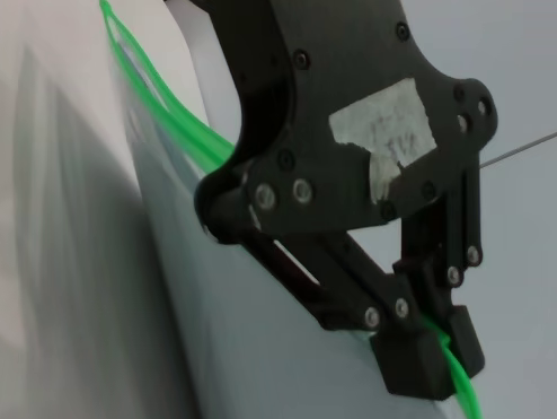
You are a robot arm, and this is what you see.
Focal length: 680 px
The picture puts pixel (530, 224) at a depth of fifty-four centimetres.
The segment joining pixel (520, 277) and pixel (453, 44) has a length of twenty-four centimetres.
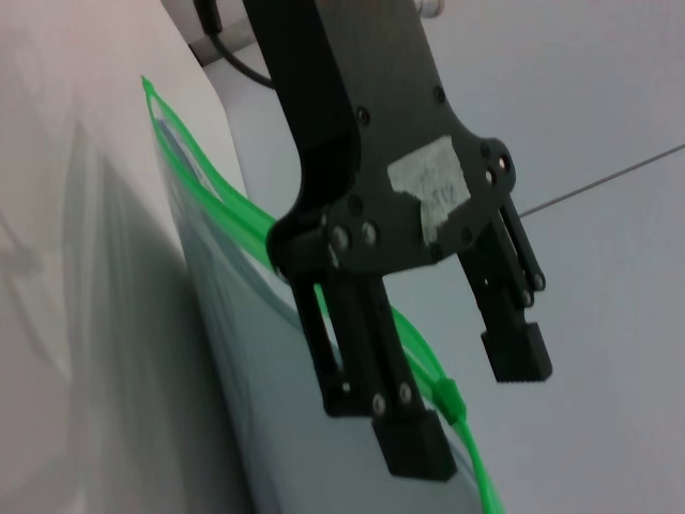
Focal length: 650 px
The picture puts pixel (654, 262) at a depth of fifty-four centimetres.
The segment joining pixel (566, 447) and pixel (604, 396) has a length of five centimetres.
